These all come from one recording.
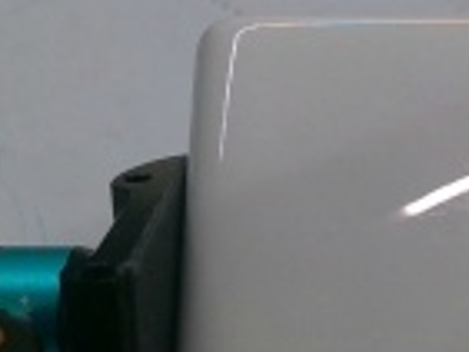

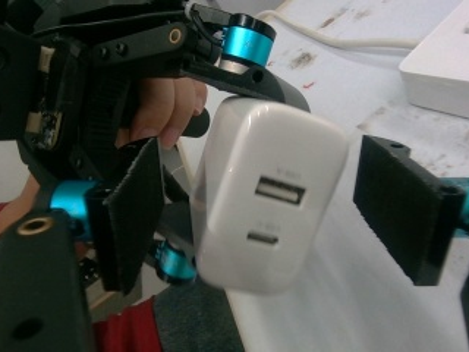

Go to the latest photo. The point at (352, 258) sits 17 cm from the camera.
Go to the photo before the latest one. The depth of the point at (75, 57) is 22 cm.
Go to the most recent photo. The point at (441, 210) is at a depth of 7 cm.
